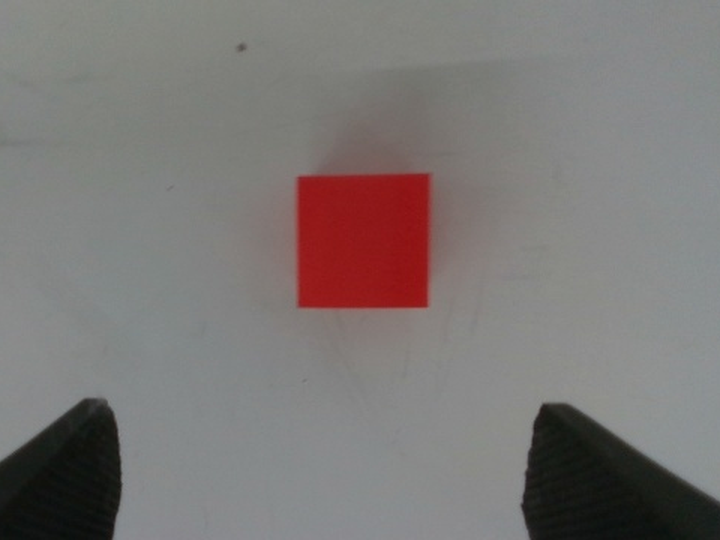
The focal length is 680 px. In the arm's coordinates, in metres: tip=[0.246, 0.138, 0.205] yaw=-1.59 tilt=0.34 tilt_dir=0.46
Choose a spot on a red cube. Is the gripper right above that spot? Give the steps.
Red cube: pixel (363, 242)
Where the gripper would land: (368, 317)
Gap right in the picture ≈ 0.000 m
Gap up in the picture ≈ 0.034 m
Picture right, in the arm's axes = (cos(yaw), sin(yaw)) = (cos(-1.59), sin(-1.59)) = (-0.019, -1.000)
Picture up, in the arm's axes = (-sin(yaw), cos(yaw)) = (1.000, -0.019)
Move = gap right × picture right + gap up × picture up = 0.000 × (-0.019, -1.000) + 0.034 × (1.000, -0.019) = (0.034, -0.001) m
New position = tip + move = (0.246, 0.138) + (0.034, -0.001) = (0.280, 0.137) m
Distance to move = √(0.034² + (-0.001)²) = 0.034 m
Lined up (within 0.02 m)? 0.034 ≥ 0.02, so no
